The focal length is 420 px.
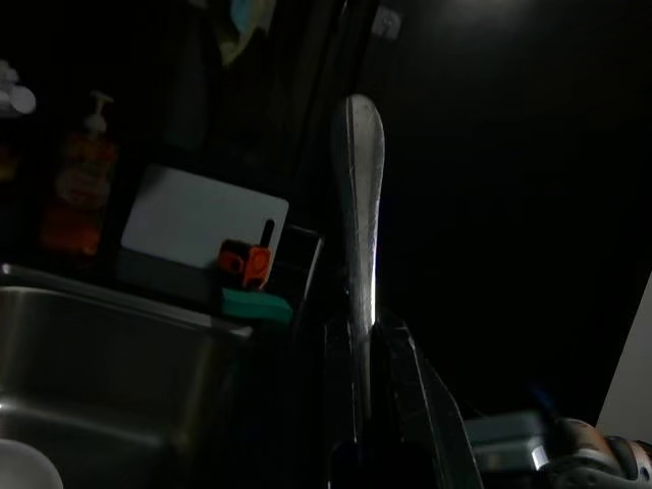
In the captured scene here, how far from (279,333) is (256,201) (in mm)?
258

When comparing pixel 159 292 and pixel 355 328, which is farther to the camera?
pixel 159 292

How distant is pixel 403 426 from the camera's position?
0.068m

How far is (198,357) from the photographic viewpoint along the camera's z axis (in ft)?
1.858

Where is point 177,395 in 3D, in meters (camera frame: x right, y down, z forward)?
(-0.206, 0.214, 0.562)

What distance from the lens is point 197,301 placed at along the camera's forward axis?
607 mm

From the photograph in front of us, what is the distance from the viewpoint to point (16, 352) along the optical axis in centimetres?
51.6

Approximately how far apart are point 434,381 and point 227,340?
0.542 m

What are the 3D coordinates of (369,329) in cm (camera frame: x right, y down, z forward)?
(0.9, 2.1, 9.5)

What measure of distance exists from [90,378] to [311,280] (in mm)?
384

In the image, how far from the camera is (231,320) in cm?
60.6

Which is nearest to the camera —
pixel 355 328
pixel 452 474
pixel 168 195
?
pixel 452 474

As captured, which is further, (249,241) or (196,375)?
(249,241)

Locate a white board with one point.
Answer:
[199, 229]

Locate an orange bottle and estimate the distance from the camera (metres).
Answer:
[76, 199], 0.597 metres

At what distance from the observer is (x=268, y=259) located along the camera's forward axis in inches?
27.94

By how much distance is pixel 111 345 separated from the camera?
0.543m

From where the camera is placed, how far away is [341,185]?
4.48 inches

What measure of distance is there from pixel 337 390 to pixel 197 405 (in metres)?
0.555
